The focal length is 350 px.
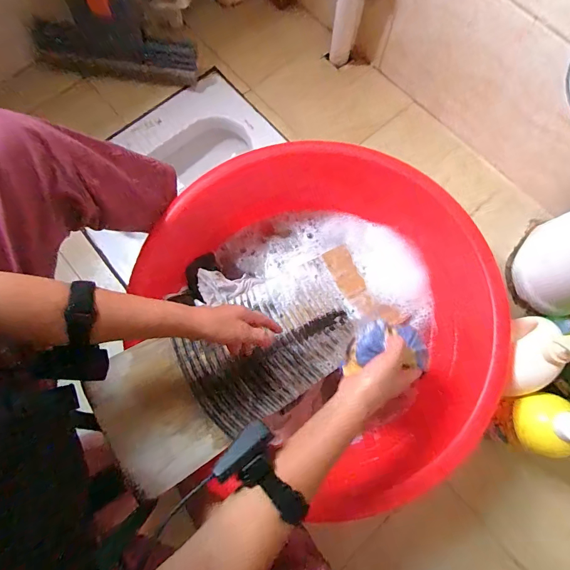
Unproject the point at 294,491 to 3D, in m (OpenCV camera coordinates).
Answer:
(0.009, 0.202, 0.347)

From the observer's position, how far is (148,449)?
463 millimetres

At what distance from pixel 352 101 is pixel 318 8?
0.790 ft

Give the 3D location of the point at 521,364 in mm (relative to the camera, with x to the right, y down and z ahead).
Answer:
(359, 120, 538)

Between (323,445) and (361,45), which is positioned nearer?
(323,445)

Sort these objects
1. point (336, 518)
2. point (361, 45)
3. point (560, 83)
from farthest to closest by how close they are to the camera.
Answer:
point (361, 45) → point (560, 83) → point (336, 518)

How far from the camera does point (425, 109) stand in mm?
844

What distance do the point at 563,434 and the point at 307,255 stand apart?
0.492 metres

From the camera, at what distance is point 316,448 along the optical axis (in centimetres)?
37.0

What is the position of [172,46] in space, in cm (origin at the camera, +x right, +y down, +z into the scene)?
(-26.6, -56.4, 83.9)

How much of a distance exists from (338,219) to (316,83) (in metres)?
0.424

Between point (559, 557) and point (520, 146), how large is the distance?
762 millimetres

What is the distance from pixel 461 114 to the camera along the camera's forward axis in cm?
79.1

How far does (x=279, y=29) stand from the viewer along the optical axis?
0.928 meters

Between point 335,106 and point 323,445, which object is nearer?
point 323,445

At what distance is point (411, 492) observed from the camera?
0.471m

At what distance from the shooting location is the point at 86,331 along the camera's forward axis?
37.6 cm

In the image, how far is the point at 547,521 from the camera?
2.107ft

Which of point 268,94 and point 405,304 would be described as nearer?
point 405,304

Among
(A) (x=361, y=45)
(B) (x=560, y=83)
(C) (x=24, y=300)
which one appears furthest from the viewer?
(A) (x=361, y=45)

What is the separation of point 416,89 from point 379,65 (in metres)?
0.114

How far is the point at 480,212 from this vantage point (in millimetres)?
790

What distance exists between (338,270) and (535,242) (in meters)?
0.404
